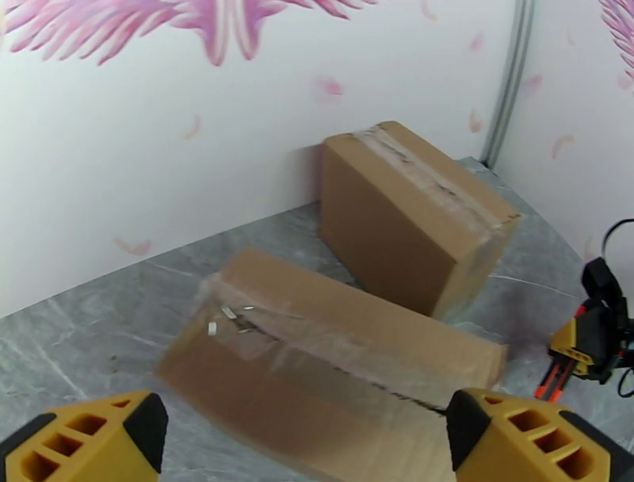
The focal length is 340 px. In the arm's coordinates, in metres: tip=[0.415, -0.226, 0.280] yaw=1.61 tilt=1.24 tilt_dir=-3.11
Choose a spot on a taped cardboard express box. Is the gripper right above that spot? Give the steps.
Taped cardboard express box: at (324, 375)
Spot straight below the gripper: (309, 456)
Error right in the image ≈ 0.010 m
Error up in the image ≈ 0.055 m
Image right, in the arm's axes = (cos(yaw), sin(yaw)) = (cos(1.61), sin(1.61)) = (-0.039, 0.999)
Image up, in the arm's axes = (-sin(yaw), cos(yaw)) = (-0.999, -0.039)
Move = error right × image right + error up × image up = 0.010 × (-0.039, 0.999) + 0.055 × (-0.999, -0.039) = (-0.055, 0.008) m
Goal = tip + move = (0.415, -0.226) + (-0.055, 0.008) = (0.360, -0.218) m
Distance to move = √((-0.055)² + 0.008²) = 0.056 m
Lined up (within 0.02 m)? 0.056 ≥ 0.02, so no
